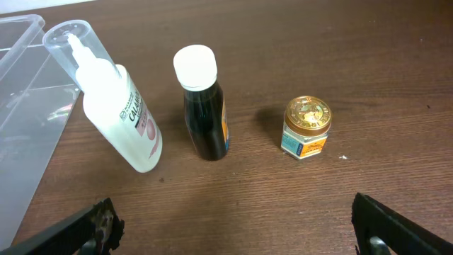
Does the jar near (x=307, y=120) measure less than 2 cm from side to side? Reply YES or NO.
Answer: NO.
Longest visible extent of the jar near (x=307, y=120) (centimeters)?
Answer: 6 cm.
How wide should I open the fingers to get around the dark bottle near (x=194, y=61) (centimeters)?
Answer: 3 cm.
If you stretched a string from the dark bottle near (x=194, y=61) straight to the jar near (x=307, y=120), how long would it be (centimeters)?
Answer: 10 cm.
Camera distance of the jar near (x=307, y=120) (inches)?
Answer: 8 in.
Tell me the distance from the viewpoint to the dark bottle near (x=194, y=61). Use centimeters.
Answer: 16 cm.
